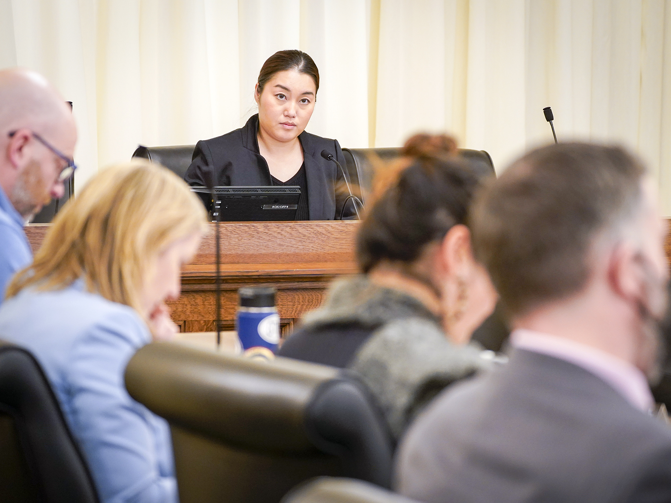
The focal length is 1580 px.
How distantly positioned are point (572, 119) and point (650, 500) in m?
8.82

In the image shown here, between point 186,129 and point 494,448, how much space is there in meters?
7.67

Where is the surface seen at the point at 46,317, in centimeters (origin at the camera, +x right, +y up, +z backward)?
(-40, -9, -221)

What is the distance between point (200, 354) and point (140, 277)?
89cm

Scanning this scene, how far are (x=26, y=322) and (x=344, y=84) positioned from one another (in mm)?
6927

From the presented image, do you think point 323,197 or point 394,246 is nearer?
point 394,246

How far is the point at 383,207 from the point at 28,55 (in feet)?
21.8

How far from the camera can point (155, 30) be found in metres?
8.76

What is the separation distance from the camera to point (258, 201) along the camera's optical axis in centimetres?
589

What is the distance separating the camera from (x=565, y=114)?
31.7ft

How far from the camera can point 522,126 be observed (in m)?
9.57

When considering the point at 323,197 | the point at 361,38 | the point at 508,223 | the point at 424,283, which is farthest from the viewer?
the point at 361,38

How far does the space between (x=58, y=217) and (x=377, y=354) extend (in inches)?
40.5

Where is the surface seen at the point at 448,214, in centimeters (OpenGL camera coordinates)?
(15, 5, -207)

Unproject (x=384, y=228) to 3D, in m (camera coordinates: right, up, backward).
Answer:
(0.06, 0.03, -2.07)

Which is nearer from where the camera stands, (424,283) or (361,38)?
(424,283)

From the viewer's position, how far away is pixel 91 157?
8569 millimetres

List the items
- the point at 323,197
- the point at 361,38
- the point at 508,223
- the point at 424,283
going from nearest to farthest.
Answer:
the point at 508,223 → the point at 424,283 → the point at 323,197 → the point at 361,38

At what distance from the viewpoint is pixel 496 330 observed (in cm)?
428

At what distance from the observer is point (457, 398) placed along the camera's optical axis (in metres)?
1.38

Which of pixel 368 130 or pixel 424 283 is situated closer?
pixel 424 283

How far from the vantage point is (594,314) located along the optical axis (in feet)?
4.42

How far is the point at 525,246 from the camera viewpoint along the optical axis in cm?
138
